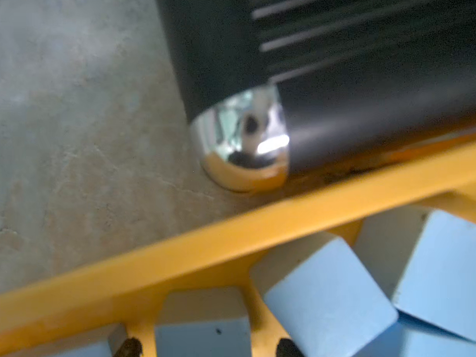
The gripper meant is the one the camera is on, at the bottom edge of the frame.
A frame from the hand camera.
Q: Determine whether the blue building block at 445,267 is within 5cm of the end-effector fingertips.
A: no
